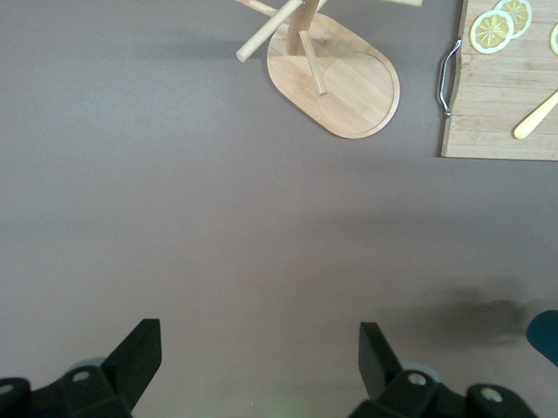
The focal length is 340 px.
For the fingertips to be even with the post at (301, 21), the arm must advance 20.8 centimeters.
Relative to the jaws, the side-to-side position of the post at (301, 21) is 3.0 centimeters right.
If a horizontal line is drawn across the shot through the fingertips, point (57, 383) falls below it.
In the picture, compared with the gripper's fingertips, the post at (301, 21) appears higher.
